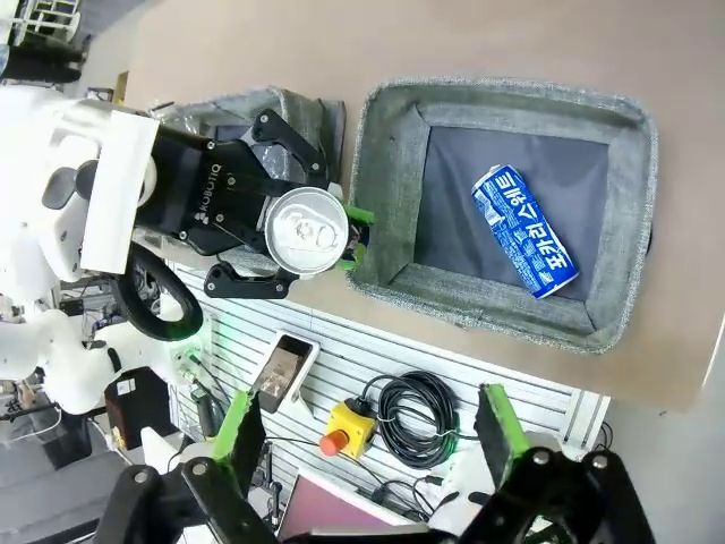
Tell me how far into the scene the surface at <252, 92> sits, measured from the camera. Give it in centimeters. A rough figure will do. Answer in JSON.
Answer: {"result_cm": 44}
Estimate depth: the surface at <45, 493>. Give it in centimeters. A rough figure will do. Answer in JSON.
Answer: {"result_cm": 263}
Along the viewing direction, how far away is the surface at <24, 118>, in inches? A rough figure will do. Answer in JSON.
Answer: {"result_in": 8}
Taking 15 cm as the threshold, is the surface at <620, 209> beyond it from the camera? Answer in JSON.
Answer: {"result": true}
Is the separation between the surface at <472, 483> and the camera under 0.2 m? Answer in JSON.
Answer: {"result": false}
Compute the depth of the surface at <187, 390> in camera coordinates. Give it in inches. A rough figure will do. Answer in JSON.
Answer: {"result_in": 37}
